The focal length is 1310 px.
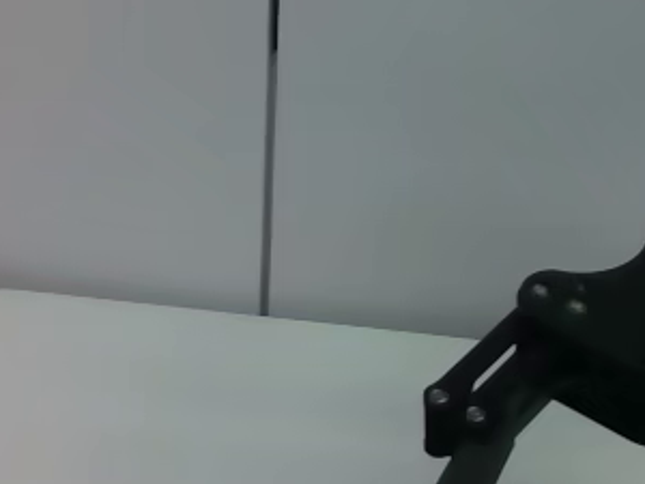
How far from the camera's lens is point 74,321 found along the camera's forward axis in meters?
0.802

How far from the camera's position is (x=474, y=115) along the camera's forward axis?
30.81 inches

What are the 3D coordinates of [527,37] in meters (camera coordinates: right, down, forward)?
(0.118, -0.118, 0.762)

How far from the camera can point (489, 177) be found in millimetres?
796

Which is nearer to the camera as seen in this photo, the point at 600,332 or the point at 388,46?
the point at 600,332

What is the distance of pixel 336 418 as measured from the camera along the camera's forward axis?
0.703 m

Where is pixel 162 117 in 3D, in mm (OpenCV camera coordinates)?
(-97, -76, 806)

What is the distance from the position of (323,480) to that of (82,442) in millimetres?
126

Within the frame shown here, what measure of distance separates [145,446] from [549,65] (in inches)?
12.58

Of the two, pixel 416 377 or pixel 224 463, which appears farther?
pixel 416 377

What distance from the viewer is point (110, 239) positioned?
0.839 meters

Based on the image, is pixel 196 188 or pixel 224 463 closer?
pixel 224 463

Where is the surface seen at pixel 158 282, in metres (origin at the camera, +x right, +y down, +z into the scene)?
(-0.106, 0.026, 0.846)

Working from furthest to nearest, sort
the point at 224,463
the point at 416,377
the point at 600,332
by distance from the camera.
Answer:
the point at 416,377, the point at 224,463, the point at 600,332

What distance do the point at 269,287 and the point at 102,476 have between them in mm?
230

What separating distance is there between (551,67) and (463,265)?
0.135m

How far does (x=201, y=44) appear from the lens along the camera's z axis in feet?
2.581

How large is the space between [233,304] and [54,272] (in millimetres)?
117

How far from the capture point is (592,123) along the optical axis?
0.775 m

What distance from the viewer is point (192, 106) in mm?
801

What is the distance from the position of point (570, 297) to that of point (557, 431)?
0.382m

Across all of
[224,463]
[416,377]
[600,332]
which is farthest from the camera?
[416,377]

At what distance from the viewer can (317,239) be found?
0.823 metres
